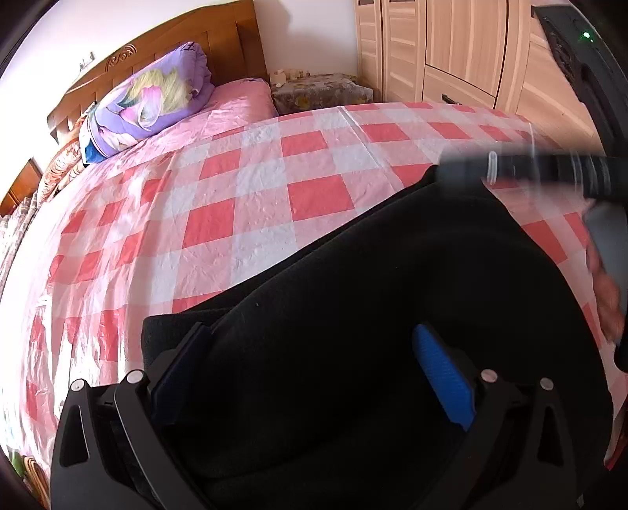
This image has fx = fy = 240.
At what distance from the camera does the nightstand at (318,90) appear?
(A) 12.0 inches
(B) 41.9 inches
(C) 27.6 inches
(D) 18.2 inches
B
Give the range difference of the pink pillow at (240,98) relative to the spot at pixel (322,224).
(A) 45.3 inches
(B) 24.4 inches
B
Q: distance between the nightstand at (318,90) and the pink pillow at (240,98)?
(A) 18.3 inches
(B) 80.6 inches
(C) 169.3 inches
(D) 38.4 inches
A
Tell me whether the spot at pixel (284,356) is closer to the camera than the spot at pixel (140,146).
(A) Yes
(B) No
A
